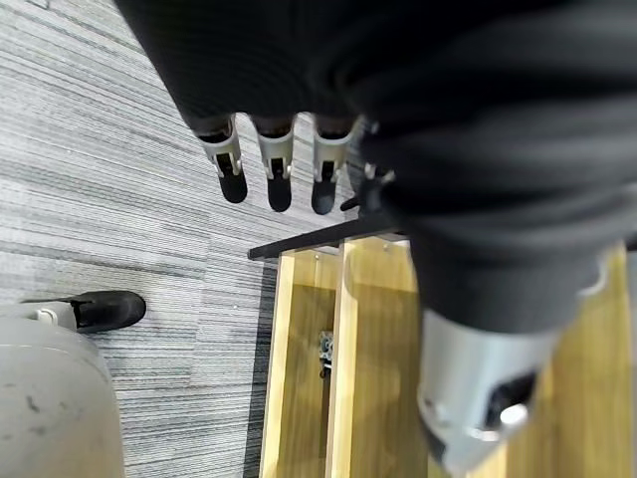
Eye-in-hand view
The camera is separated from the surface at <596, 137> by 0.046 metres.
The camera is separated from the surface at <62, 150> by 0.510 metres.
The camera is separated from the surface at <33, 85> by 0.492 metres.
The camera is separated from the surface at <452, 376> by 0.069 metres.
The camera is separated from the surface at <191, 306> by 0.613 metres.
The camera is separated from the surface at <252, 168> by 0.715 metres.
